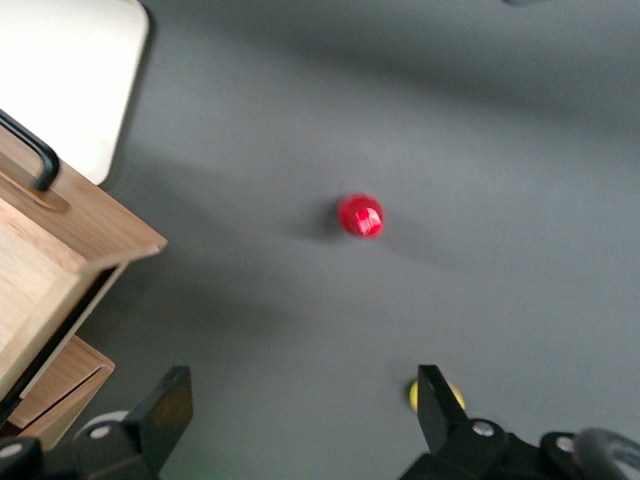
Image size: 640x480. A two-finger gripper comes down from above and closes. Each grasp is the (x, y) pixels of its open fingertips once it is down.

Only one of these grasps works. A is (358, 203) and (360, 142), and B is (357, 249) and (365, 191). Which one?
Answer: B

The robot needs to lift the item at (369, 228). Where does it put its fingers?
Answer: [[338, 217], [387, 224]]

